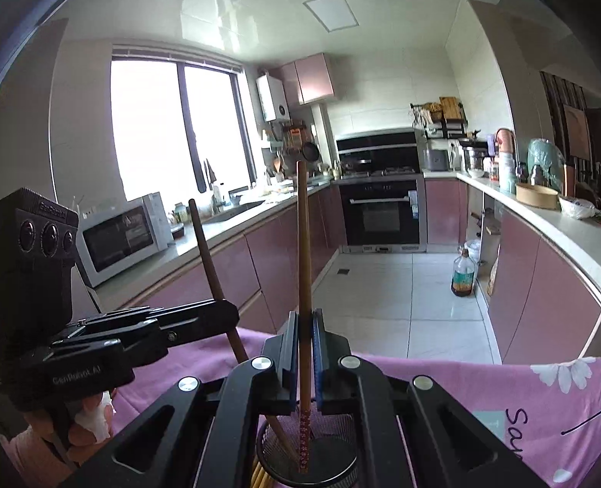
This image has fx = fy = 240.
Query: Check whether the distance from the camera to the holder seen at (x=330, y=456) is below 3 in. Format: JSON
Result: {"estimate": false}
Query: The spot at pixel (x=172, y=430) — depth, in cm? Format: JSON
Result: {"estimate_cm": 4.1}
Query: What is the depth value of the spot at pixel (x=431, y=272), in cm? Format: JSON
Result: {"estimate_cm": 172.2}
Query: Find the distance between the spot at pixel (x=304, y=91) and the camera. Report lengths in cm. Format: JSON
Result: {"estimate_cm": 219.7}
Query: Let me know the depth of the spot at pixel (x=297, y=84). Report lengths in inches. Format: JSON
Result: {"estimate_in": 86.3}
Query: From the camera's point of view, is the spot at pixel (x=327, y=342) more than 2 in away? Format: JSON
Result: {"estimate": true}
